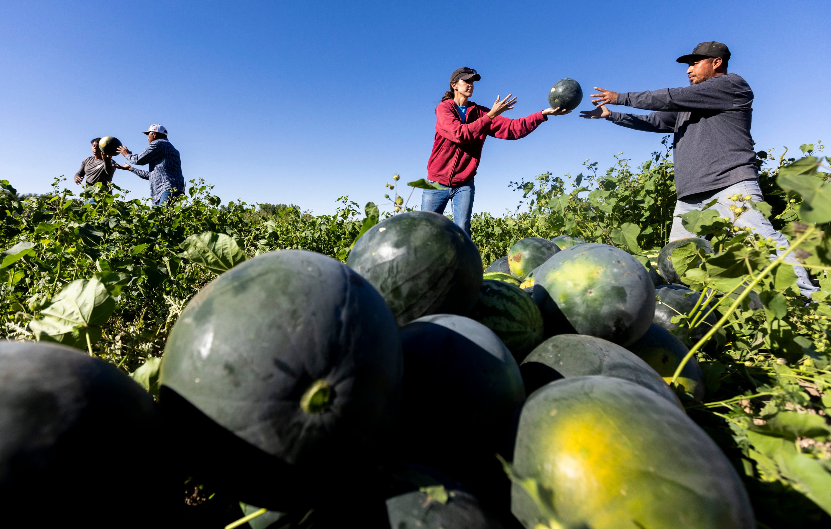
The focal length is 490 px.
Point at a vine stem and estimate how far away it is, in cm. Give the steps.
Location: (738, 303)
Edges: (670, 383), (814, 224)
Span in the image = sqrt((814 - 670)**2 + (383 - 224)**2) = 215 px
True span ~ 39.1 cm
Depth = focal length * true span / span in the image = 490 * 39.1 / 215 = 89.1 cm
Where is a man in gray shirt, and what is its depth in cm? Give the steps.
Location: (705, 141)
Edges: (677, 59), (809, 296)
Span in the image = sqrt((809 - 677)**2 + (296 - 59)**2) = 271 px
True span ~ 110.3 cm
Depth = focal length * true span / span in the image = 490 * 110.3 / 271 = 199.4 cm
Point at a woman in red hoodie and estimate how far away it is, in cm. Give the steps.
Location: (468, 143)
Edges: (435, 211), (498, 96)
Span in the image = sqrt((498 - 435)**2 + (211 - 96)**2) = 131 px
True span ~ 63.3 cm
Depth = focal length * true span / span in the image = 490 * 63.3 / 131 = 236.8 cm
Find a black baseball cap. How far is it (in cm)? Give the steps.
Location: (705, 52)
Edges: (676, 59), (729, 50)
Span in the image = sqrt((729 - 676)**2 + (59 - 50)**2) = 54 px
True span ~ 22.9 cm
Depth = focal length * true span / span in the image = 490 * 22.9 / 54 = 207.8 cm
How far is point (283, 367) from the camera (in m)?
0.61
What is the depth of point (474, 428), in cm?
73.1
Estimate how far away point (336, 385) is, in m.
0.61
